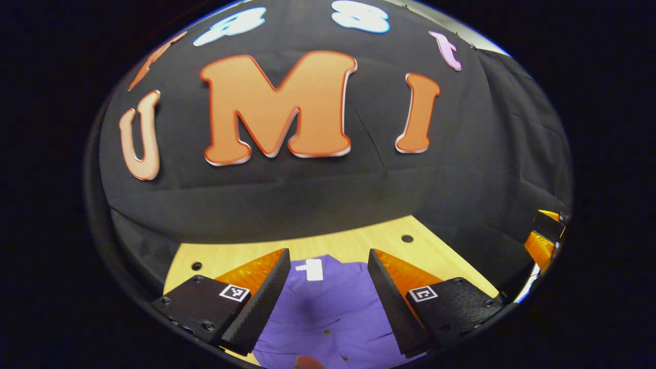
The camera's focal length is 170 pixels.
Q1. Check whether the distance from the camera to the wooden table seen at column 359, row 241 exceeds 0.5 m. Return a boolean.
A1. true

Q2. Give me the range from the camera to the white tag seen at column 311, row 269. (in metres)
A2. 0.473 m

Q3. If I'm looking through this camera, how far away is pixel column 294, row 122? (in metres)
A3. 0.334 m

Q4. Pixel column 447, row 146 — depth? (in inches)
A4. 17.5 in

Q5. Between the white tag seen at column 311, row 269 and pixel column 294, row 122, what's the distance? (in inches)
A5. 19.2 in

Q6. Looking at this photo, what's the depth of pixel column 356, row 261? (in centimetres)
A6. 50.4 cm

